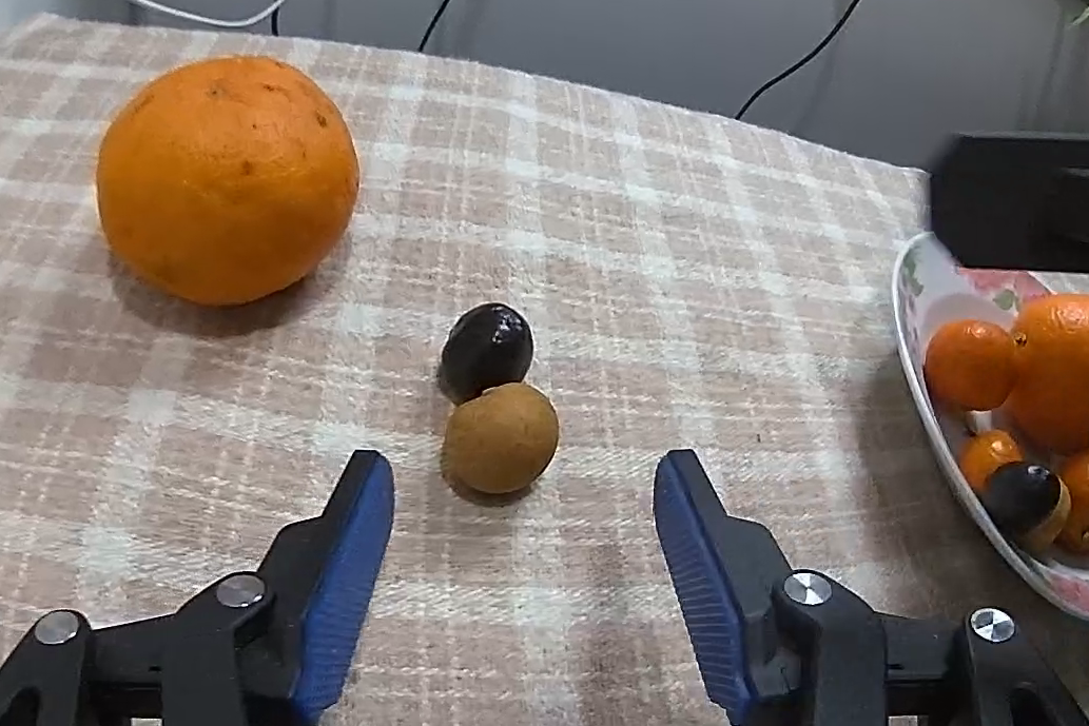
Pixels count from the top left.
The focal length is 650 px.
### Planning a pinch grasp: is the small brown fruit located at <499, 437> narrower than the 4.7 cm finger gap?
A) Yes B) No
A) Yes

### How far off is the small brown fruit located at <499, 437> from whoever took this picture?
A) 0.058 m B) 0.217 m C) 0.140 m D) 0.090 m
C) 0.140 m

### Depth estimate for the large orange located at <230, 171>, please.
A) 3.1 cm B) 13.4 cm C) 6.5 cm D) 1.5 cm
B) 13.4 cm

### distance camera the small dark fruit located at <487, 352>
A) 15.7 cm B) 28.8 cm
A) 15.7 cm

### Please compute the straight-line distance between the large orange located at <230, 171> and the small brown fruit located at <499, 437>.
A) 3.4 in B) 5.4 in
A) 3.4 in

